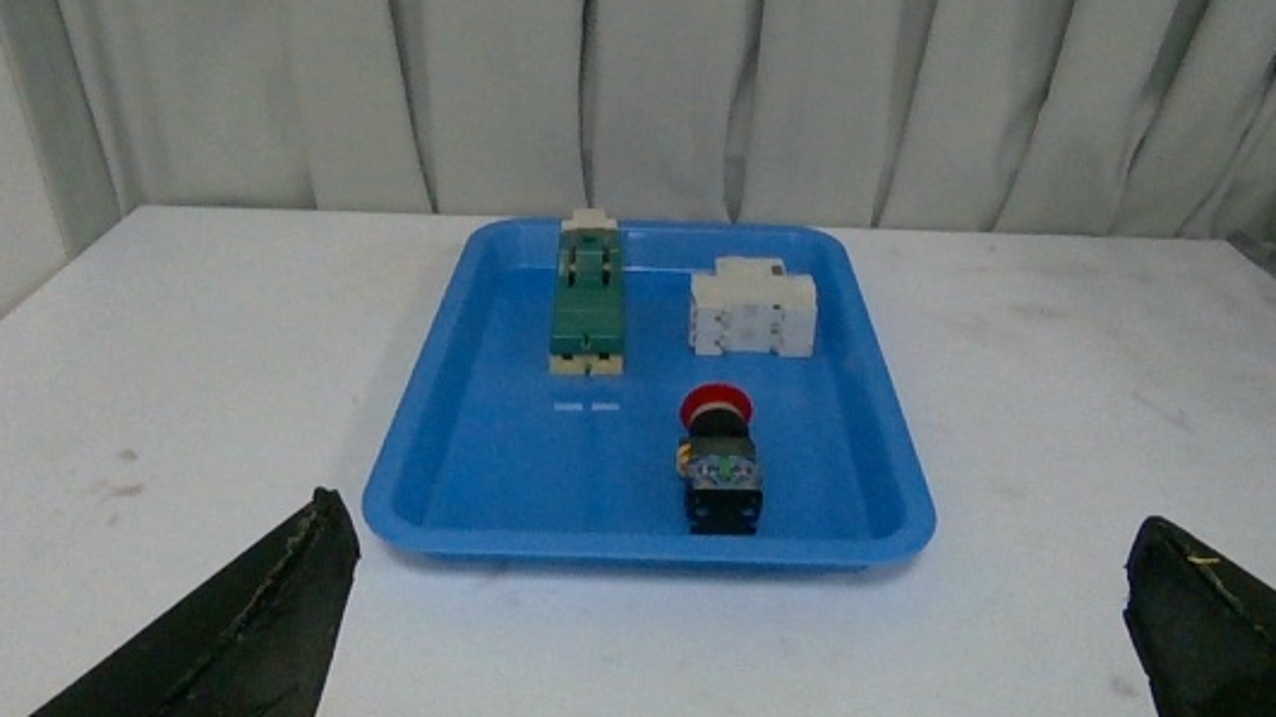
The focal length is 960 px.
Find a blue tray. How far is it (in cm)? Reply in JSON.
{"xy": [509, 461], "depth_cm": 51.0}
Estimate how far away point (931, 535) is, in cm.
42.6
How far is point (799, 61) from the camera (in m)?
0.670
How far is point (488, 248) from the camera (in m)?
0.663
